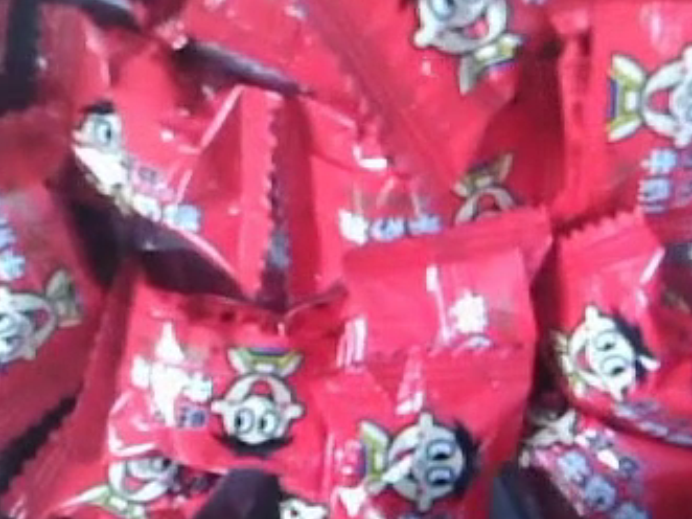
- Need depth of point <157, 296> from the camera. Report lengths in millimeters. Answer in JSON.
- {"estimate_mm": 155}
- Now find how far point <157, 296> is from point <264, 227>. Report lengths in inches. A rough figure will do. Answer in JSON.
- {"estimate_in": 1}
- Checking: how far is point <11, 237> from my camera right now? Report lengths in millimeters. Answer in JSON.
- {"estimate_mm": 145}
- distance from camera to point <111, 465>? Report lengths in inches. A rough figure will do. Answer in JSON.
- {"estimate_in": 6}
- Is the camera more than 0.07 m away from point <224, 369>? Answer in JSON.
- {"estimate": true}
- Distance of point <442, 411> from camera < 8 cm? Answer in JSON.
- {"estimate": false}
